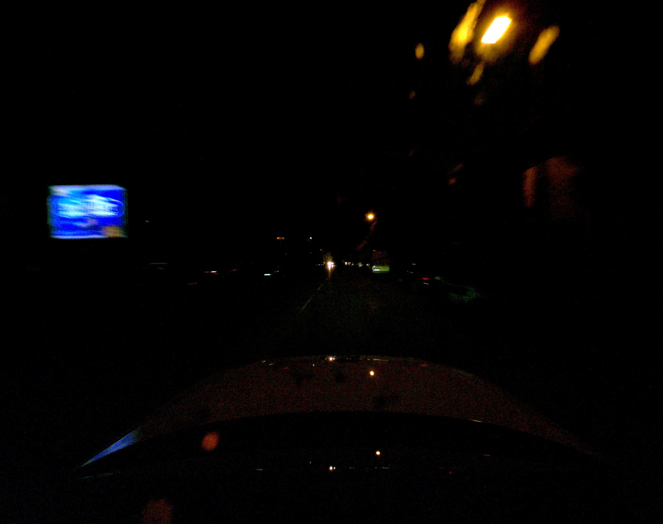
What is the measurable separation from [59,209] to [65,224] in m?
0.75

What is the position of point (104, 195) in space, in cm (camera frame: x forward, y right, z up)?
(1210, -1130, 315)

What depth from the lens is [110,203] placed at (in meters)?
12.1

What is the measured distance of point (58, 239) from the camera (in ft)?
39.5

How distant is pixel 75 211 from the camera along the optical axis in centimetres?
1218

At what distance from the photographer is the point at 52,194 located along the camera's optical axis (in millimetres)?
12121

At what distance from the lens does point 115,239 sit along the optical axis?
11994 mm

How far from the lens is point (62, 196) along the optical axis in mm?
12220

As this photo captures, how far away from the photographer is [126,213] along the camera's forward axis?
12079 millimetres

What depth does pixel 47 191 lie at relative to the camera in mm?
12736

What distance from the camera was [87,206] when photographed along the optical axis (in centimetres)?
1215

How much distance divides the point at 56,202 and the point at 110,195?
8.80 feet

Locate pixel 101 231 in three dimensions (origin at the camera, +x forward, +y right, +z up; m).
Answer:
(12.15, -11.47, 1.42)

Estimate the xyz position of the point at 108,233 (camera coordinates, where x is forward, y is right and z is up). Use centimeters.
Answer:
(1213, -1116, 129)
